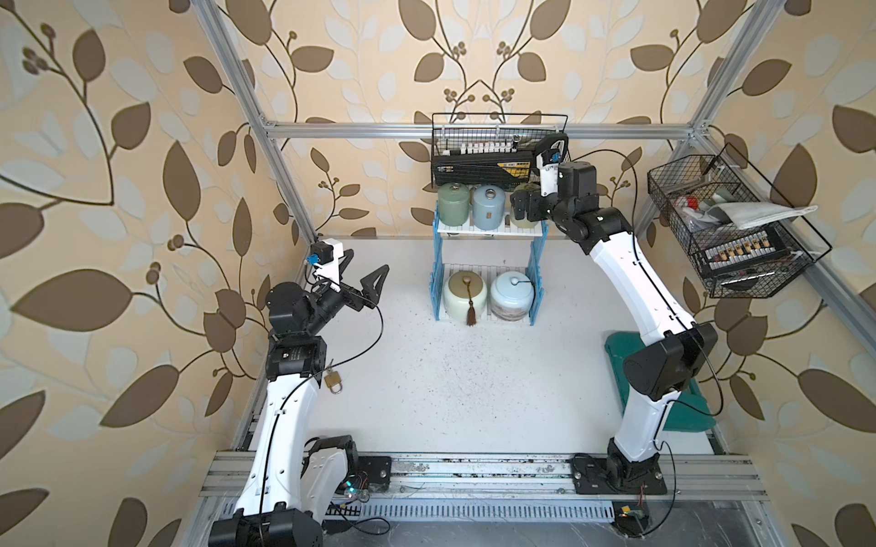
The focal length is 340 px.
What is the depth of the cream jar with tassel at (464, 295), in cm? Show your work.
True span ≈ 14.4 cm
Endpoints: (464, 270), (464, 320)
Apparent span = 320 - 270 = 50 px
Distance from the camera = focal length × true span / apparent span = 340 × 14.4 / 50 = 97.9 cm
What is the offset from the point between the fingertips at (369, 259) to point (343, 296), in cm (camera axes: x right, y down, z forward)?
-3.2, 7.3, -6.9
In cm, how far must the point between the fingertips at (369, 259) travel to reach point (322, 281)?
13.2
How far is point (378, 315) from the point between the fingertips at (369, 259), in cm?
16.7
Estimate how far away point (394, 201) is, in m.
1.143
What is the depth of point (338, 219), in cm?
120.8
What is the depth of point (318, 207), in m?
1.169
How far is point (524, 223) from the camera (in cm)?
87.4
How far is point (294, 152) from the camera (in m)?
1.008
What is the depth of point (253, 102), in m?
0.875
